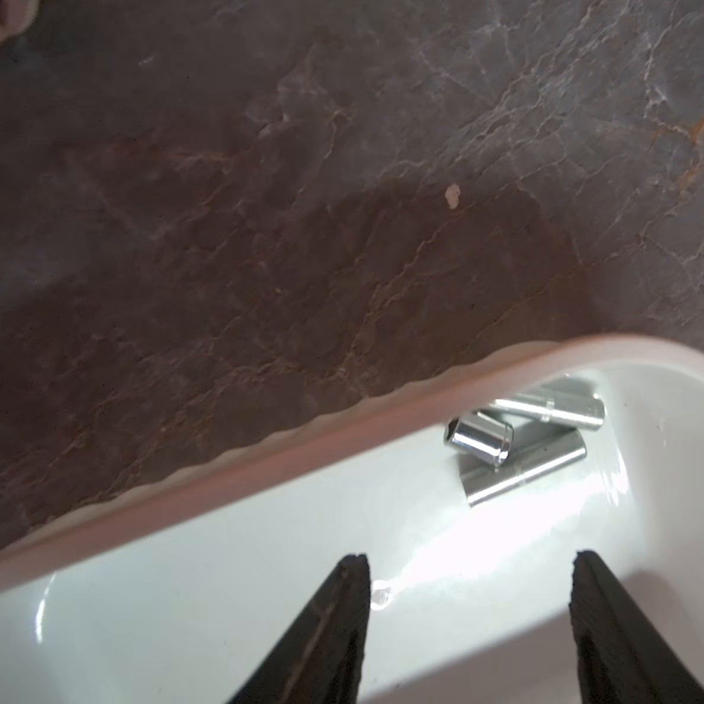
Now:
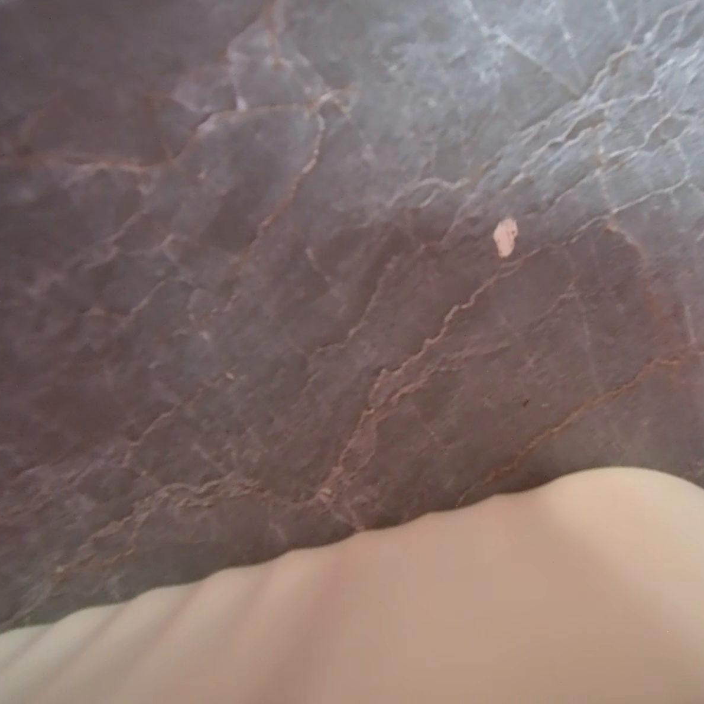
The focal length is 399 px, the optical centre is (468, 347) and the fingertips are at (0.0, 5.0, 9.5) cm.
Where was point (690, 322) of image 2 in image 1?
[577, 249]
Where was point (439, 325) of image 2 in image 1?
[413, 254]
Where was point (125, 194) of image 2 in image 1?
[214, 174]
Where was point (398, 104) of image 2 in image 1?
[381, 115]
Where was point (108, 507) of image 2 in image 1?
[197, 383]
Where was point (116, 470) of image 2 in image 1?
[203, 357]
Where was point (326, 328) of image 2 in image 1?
[340, 257]
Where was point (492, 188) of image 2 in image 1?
[442, 165]
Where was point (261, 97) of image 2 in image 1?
[298, 113]
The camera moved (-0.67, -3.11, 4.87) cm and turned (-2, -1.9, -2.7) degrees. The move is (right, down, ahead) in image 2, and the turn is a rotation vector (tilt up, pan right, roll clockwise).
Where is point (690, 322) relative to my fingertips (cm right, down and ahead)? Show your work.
Match in image 1: (577, 249)
Lens distortion: small
Without the rotation = (577, 249) rotated by (2, 1.9, 2.7) degrees = (597, 239)
Shift in x = 597 - 690 = -93 px
Pixels from centre = 597 - 468 = 129 px
Depth = (focal length · move right - pixels from centre · move ahead) / shift = (399 · (-0.67) - 129 · 4.87) / (-93) = (-267.33 - 628.23) / (-93) = -895.56 / (-93) = 9.6 cm
Right of the camera = (x - centre x) · depth / focal length = (690 - 468) · 9.6 / 399 = 5.3 cm
Down from the camera = (y - centre y) · depth / focal length = (322 - 347) · 9.6 / 399 = -0.6 cm
Offset = (right, down, depth) - fingertips = (5.3, -0.6, 9.6) - (0.0, 5.0, 9.5) = (5.3, -5.6, 0.1) cm
Between the fingers? no
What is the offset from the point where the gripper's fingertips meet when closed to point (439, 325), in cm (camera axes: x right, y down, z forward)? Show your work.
Match in image 1: (413, 254)
Lens distortion: small, but non-square pixels can throw off triangulation
Estimated depth ≈ 8.9 cm
Right of the camera = (x - centre x) · depth / focal length = (439 - 468) · 8.9 / 399 = -0.6 cm
Down from the camera = (y - centre y) · depth / focal length = (325 - 347) · 8.9 / 399 = -0.5 cm
Offset = (right, down, depth) - fingertips = (-0.6, -0.5, 8.9) - (0.0, 5.0, 9.5) = (-0.6, -5.5, -0.6) cm
Between the fingers? no
